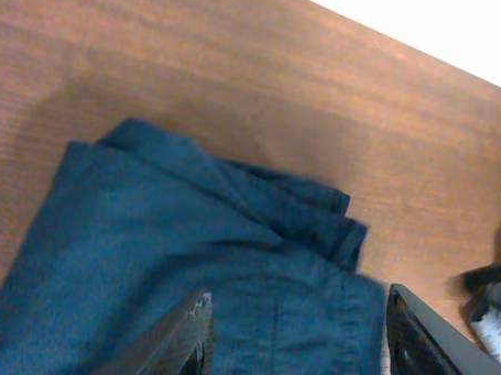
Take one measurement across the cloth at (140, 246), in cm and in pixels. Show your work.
Actual size: about 27.8 cm
Opposite edges: (22, 246), (360, 246)
Size in pixels = 360 - 22 = 338 px
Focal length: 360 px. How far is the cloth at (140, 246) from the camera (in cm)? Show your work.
Distance from the camera = focal length * actual size / size in pixels = 360 * 27.8 / 338 = 29.6 cm
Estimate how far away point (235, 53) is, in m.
0.360
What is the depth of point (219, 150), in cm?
32.4
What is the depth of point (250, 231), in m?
0.307
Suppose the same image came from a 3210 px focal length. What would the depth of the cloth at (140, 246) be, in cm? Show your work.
Distance from the camera = focal length * actual size / size in pixels = 3210 * 27.8 / 338 = 264.0 cm
